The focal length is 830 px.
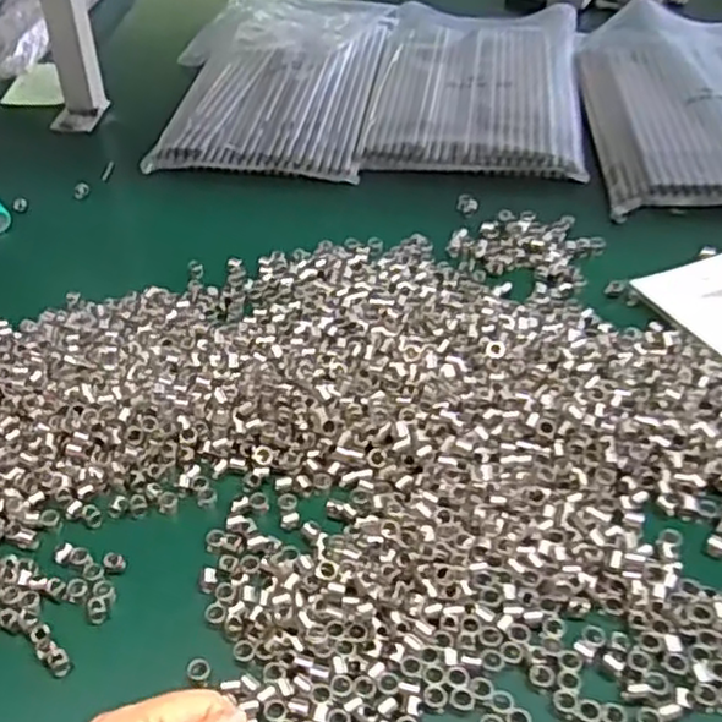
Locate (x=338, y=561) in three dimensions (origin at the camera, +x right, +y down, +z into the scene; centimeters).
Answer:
(-1.1, 9.9, 40.4)

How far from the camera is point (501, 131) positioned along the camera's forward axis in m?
0.747

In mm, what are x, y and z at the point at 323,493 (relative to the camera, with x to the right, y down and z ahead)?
(-20, 72, 449)

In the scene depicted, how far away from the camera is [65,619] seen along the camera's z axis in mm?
388

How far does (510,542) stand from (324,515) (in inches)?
3.77

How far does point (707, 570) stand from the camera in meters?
0.417

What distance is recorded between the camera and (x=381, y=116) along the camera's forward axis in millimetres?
768

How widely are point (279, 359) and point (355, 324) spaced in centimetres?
6.4

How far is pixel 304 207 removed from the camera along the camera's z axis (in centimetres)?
71.8

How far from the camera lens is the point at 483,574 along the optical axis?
1.332ft

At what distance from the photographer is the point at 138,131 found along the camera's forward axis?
823 mm

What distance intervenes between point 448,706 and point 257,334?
275 mm

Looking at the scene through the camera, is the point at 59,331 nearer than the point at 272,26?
Yes

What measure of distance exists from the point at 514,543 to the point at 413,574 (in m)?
0.055

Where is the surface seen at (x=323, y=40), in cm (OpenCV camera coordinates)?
(-4.0, -32.2, 87.0)

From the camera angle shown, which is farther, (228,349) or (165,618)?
(228,349)

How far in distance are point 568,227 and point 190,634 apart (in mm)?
424

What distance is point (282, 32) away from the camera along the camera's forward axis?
0.875m

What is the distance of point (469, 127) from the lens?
752 mm

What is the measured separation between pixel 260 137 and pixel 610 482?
44.5cm

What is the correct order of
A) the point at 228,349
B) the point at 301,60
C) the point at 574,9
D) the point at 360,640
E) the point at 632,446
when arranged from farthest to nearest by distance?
the point at 574,9 > the point at 301,60 > the point at 228,349 > the point at 632,446 > the point at 360,640

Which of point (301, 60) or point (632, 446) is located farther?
point (301, 60)

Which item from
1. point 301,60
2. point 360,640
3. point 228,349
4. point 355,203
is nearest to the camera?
point 360,640
